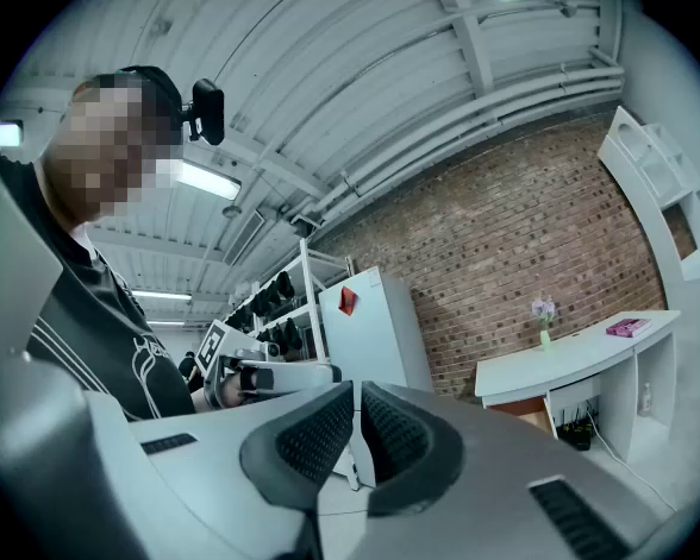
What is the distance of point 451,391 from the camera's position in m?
1.252

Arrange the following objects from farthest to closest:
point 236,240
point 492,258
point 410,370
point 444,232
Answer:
point 236,240 > point 444,232 > point 492,258 > point 410,370

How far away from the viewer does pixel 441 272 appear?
1.519m

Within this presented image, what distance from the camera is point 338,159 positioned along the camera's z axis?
198.8cm

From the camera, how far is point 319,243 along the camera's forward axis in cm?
273.6

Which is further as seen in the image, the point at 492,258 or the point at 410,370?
the point at 492,258

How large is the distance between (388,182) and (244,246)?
7.686 ft

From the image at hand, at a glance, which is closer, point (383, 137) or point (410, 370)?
point (410, 370)

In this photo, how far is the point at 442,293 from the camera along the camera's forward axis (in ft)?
4.867

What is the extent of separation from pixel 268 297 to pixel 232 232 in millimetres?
1881

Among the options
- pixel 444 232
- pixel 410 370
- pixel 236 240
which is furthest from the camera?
pixel 236 240

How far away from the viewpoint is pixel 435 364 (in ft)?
4.586

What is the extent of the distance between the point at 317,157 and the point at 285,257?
1.807 metres

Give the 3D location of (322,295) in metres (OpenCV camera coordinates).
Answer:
(-0.228, 0.125, 1.443)

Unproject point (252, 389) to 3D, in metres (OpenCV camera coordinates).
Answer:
(-0.107, 0.118, 0.162)

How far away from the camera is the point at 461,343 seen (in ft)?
4.264

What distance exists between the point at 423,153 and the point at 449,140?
314 mm

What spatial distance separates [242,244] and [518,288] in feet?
11.471

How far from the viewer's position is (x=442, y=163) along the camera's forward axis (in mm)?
1660

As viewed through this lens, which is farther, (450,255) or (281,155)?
(281,155)

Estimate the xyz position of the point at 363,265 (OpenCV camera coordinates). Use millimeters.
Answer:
(161, -169, 2107)

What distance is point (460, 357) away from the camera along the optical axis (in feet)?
4.201

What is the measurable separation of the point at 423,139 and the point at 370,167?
1.995 feet
